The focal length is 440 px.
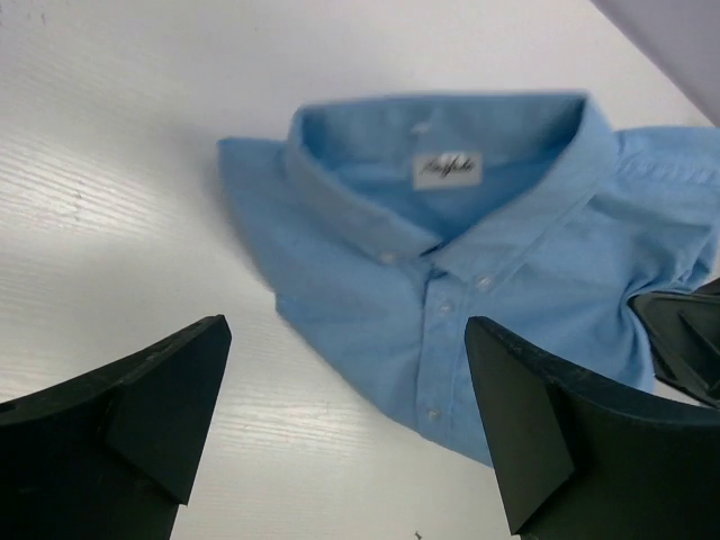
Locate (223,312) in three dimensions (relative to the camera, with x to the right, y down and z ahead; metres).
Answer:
(-0.105, 0.027, 0.330)

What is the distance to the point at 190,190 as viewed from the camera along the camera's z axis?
31.3 centimetres

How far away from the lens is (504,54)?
0.450m

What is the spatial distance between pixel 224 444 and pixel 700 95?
768mm

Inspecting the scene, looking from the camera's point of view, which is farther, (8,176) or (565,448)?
(8,176)

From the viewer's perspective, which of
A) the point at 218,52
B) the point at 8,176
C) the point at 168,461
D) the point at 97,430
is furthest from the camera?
the point at 218,52

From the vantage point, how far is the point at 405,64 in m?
0.393

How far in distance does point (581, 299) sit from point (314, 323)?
0.185 m

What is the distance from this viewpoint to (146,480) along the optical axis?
0.311ft

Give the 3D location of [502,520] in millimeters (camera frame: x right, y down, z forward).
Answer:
(159, 279, 498)

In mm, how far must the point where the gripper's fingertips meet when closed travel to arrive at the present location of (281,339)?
215

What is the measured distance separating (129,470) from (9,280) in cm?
24.8

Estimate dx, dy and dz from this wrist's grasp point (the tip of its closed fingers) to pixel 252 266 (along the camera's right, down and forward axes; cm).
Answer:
(-7.9, -2.4, 18.9)

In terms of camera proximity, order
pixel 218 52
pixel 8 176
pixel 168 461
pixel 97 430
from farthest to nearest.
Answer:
1. pixel 218 52
2. pixel 8 176
3. pixel 168 461
4. pixel 97 430

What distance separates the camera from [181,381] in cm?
11.2

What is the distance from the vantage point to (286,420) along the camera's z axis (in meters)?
0.361

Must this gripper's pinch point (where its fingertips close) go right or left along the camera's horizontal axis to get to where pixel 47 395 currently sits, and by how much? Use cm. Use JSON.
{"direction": "left", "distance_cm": 5.4}

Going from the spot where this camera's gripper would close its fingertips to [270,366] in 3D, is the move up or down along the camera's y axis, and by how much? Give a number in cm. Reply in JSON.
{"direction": "down", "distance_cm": 5.5}

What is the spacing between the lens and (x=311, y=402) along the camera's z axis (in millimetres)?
370

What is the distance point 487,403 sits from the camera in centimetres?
12.6

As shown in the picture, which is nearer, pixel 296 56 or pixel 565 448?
pixel 565 448

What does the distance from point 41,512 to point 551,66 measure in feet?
1.846

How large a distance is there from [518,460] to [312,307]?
239 millimetres

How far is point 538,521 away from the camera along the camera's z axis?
9.1 centimetres

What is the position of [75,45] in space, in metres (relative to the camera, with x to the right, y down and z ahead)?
(-0.181, -0.145, 0.274)

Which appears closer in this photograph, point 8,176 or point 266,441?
point 8,176
